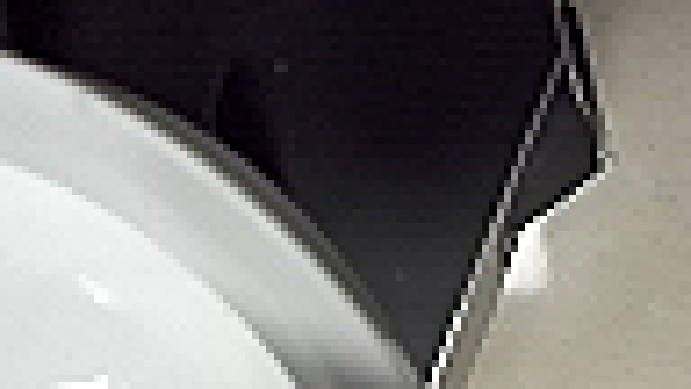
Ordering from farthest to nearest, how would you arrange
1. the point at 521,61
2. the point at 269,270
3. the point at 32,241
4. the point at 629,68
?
the point at 629,68, the point at 521,61, the point at 32,241, the point at 269,270

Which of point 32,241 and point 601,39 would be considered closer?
point 32,241

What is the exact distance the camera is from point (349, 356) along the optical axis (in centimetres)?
12.8

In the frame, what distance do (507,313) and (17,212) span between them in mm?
643

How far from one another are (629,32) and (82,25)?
516 mm

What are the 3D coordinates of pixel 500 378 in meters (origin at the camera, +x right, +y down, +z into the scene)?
(0.167, 0.203, 0.735)

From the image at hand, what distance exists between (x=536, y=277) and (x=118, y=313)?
619 millimetres

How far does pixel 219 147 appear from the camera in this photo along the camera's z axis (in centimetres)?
13.6

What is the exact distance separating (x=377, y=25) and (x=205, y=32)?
12.9cm

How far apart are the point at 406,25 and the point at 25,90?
332 mm

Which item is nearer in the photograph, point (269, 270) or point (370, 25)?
point (269, 270)

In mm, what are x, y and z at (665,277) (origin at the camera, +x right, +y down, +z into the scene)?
(315, 83, 690)

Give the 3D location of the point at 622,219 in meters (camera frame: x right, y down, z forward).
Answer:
(0.275, 0.026, 0.693)

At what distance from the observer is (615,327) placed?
70.4 cm

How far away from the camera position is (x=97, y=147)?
125mm

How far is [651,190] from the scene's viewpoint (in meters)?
0.68

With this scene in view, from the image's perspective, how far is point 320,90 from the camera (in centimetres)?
44.4

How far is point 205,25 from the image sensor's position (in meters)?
0.47

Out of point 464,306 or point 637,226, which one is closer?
point 464,306

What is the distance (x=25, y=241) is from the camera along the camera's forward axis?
152 millimetres

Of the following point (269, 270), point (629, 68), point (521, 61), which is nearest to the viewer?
point (269, 270)

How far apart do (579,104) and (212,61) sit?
246 millimetres

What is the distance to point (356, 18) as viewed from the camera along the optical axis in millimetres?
438
